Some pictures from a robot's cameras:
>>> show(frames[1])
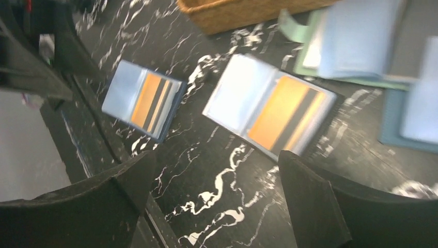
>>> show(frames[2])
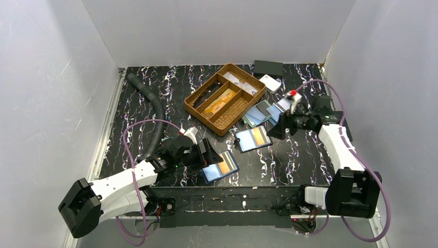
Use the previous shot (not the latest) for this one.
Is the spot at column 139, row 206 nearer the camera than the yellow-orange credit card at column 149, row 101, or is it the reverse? spot at column 139, row 206
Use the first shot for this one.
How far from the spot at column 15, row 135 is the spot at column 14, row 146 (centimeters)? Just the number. 2.7
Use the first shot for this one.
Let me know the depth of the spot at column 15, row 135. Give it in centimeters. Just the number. 56.9
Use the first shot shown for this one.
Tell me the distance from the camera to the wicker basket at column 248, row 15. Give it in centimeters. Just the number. 28.1
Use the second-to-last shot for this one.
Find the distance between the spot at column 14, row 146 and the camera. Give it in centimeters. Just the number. 56.7
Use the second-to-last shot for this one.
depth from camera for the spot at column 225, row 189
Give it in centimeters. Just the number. 29.9
